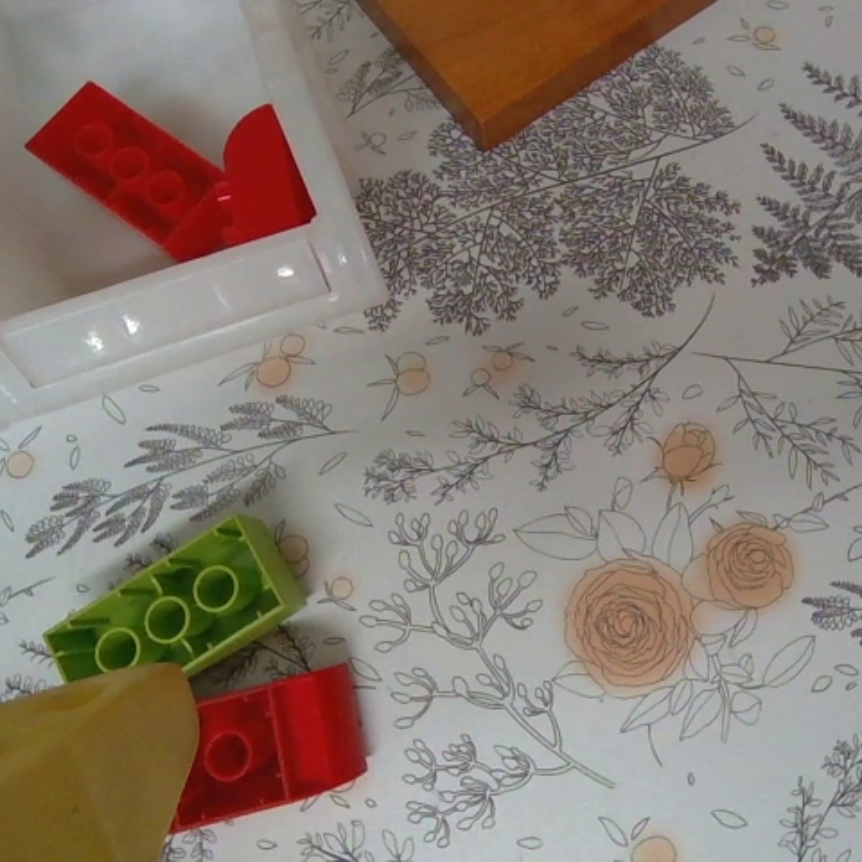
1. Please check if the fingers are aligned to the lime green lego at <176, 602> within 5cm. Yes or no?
No
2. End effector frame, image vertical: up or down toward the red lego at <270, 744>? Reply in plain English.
Go down.
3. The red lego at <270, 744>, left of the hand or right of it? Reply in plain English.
Left, judging by the image.
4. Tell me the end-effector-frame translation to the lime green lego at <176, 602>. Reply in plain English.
It's 10.5cm to the left, 6.0cm down and 9.5cm forward in the gripper's frame.
